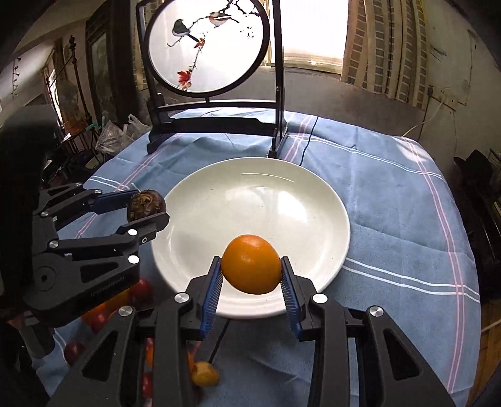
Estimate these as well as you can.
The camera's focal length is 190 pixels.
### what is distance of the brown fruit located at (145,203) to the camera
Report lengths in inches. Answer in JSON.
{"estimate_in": 6.1}

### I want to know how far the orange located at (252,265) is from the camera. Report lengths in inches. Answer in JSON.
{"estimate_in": 4.1}

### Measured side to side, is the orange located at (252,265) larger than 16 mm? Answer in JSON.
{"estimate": true}

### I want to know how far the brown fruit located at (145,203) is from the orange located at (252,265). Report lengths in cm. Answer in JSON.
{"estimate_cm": 11.6}

